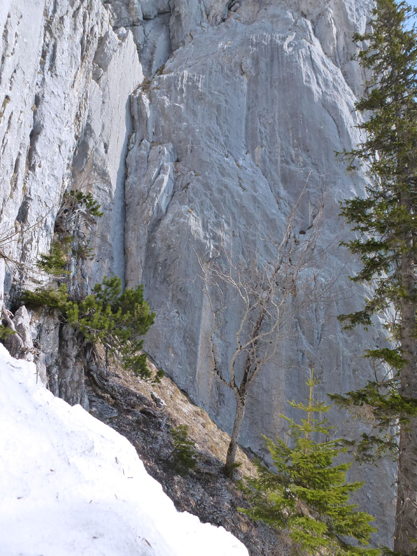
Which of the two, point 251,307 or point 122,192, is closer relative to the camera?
point 251,307

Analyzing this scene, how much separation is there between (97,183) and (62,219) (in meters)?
5.97

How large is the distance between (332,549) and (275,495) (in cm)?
168

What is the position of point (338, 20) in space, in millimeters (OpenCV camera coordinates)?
(9246, -18272, 23931)

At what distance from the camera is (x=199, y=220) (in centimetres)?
1669

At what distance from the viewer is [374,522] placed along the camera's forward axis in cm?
1181

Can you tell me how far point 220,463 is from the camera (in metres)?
9.34

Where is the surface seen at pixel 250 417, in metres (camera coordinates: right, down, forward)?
(1.72, 5.73, 13.84)

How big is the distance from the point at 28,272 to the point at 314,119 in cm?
1787

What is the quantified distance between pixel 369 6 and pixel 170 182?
22254 millimetres

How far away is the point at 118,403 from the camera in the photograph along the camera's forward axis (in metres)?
9.53

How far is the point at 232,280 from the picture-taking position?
8.90 metres

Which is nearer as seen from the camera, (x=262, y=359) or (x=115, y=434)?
(x=115, y=434)

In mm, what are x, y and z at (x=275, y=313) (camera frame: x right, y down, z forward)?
(2993, 1598, 15169)

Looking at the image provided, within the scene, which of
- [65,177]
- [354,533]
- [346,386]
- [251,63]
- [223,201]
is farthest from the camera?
[251,63]

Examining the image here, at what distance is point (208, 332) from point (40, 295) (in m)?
8.35

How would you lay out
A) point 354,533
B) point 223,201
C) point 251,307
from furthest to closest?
point 223,201
point 251,307
point 354,533

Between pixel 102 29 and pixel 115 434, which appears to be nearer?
pixel 115 434

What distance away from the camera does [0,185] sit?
789 cm

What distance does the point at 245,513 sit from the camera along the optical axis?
5937 millimetres

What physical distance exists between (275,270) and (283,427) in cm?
811

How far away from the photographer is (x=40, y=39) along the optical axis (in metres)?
10.2

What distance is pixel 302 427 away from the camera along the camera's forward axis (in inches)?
242
